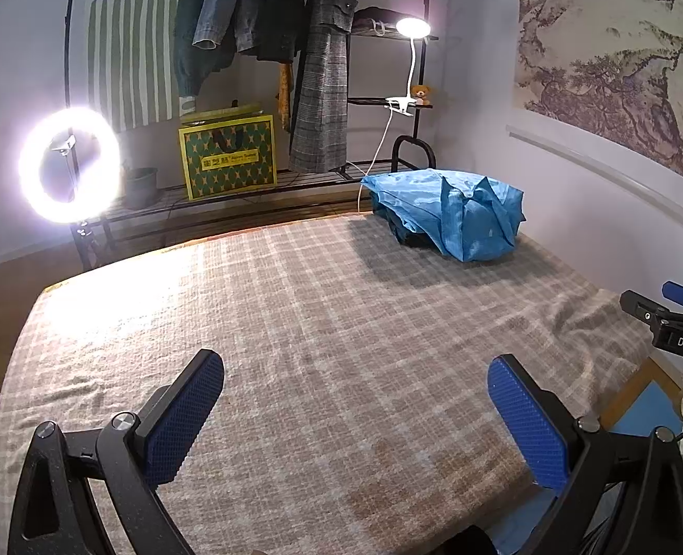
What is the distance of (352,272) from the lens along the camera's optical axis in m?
0.555

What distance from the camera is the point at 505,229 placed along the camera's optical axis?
1.949ft

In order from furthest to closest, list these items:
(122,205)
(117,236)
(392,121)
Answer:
(392,121), (117,236), (122,205)

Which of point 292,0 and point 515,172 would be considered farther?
point 515,172

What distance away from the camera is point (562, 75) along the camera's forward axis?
0.812m

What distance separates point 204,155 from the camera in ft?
3.148

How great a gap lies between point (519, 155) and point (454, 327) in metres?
1.136

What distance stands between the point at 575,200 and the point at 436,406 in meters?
1.105

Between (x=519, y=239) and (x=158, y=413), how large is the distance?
2.616ft

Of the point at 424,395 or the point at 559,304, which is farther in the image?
the point at 559,304

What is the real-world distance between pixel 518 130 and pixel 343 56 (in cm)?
81.1

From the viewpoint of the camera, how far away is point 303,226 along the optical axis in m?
0.684

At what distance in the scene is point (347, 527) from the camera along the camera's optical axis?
230mm

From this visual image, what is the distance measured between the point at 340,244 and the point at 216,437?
0.428m

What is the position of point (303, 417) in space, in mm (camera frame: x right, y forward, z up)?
(-43, 331, -155)

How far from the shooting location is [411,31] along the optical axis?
792 millimetres

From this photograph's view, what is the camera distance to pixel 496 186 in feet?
2.217

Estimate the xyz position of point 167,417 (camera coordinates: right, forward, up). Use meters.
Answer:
(-0.050, 0.076, -0.040)

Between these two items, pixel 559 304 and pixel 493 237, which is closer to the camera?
pixel 559 304

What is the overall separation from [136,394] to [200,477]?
14.7 centimetres

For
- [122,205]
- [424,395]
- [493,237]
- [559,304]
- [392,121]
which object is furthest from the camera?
[392,121]

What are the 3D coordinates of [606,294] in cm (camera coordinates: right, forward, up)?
(54.8, 49.4, -4.3)

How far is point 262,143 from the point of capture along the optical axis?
1.025 meters
